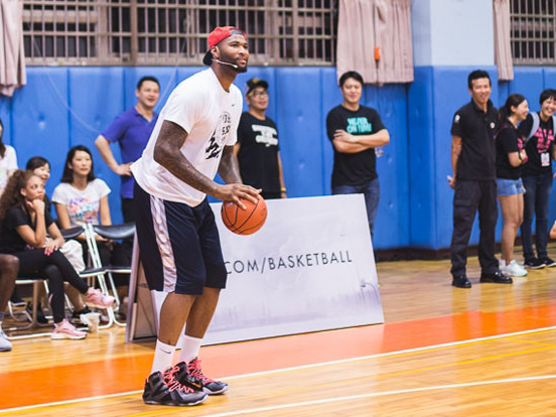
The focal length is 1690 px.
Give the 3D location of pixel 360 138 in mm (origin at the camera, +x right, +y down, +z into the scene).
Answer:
(767, -654, 15765)

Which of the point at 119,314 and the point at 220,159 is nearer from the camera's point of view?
the point at 220,159

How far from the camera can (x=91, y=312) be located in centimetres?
1349

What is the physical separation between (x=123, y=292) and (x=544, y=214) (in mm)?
6171

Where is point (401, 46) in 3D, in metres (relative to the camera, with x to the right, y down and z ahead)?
(1.49, -1.96, 20.44)

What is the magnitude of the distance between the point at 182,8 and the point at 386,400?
35.1ft

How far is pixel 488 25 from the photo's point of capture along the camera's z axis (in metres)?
21.0

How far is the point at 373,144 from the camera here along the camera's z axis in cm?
1582

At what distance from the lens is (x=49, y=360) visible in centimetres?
1091

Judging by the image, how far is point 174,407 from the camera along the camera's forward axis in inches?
333

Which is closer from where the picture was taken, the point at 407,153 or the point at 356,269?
the point at 356,269

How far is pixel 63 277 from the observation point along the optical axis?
1266 centimetres

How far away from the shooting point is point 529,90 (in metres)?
21.8

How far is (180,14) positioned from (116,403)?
10.3 meters

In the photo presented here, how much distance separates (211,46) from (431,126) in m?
11.6

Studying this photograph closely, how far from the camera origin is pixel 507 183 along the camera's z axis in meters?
17.1

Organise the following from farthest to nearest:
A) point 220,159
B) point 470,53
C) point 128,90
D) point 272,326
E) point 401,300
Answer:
1. point 470,53
2. point 128,90
3. point 401,300
4. point 272,326
5. point 220,159

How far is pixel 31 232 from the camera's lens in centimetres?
1270

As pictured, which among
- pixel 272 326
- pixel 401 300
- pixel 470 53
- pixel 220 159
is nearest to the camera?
pixel 220 159

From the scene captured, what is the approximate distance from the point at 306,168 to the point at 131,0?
297 centimetres

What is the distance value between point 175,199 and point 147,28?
9758mm

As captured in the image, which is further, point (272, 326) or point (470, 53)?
point (470, 53)

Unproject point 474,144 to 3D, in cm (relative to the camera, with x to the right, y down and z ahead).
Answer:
(183, -60, 1572)
